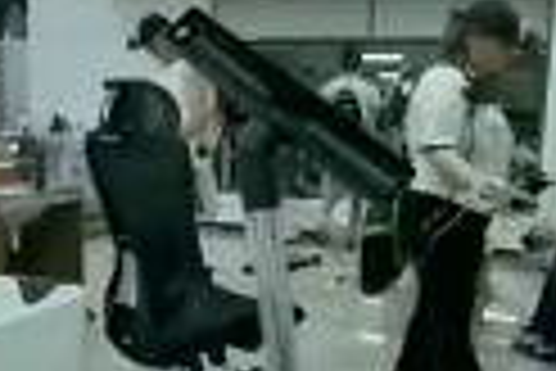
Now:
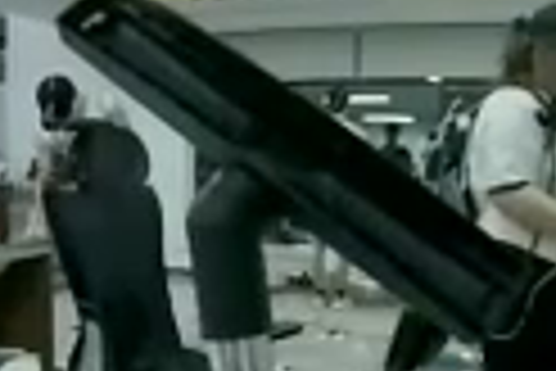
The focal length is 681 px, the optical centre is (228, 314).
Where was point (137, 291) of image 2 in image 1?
[170, 230]
